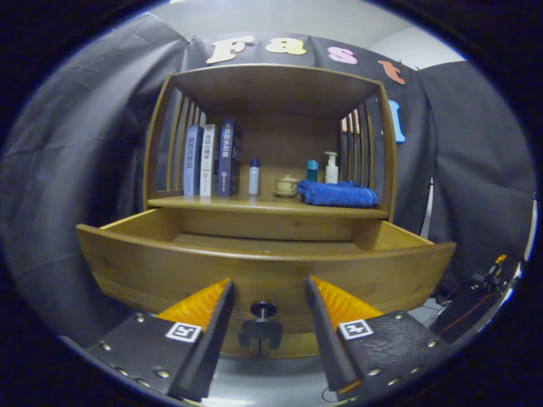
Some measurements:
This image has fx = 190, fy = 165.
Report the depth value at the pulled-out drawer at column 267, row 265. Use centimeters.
Approximately 14.7cm.

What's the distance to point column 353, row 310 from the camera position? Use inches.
Around 3.3in.

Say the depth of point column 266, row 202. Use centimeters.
I'd estimate 43.7cm.

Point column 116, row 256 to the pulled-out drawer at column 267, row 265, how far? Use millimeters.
177mm

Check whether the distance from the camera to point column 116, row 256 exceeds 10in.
no

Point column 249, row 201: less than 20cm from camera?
no

